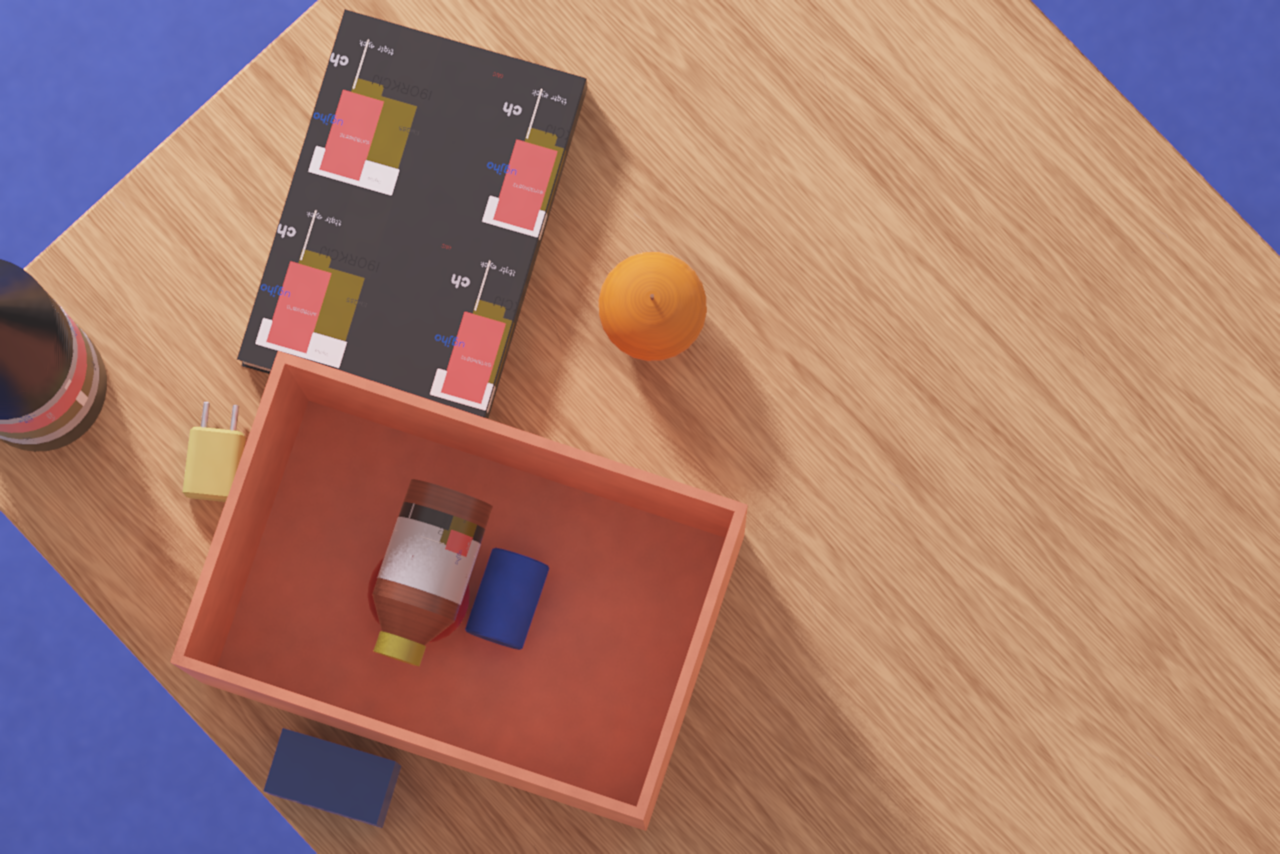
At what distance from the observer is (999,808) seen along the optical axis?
277.5 cm

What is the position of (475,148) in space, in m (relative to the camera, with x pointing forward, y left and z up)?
(2.805, 0.106, 0.179)

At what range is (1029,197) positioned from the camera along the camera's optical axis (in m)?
2.83

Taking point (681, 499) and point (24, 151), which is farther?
point (24, 151)

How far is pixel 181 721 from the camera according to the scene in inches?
141.31

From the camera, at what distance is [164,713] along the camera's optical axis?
3.59m

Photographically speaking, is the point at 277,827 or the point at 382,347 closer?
the point at 382,347

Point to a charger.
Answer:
(212, 459)

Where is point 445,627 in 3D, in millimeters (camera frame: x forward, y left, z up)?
(2697, 120, -124)

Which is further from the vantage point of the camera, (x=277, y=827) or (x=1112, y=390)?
(x=277, y=827)

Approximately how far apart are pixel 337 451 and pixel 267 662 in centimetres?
14.3

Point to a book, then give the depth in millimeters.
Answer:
(415, 213), 2800 millimeters

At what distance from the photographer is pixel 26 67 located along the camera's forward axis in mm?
3662

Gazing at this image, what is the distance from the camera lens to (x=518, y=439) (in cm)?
263.9

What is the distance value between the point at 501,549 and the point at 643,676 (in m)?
0.12

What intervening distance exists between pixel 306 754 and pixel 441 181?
0.38 metres

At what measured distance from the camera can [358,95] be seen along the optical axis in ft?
9.22

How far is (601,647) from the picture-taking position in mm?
2789

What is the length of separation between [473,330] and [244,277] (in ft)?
0.52
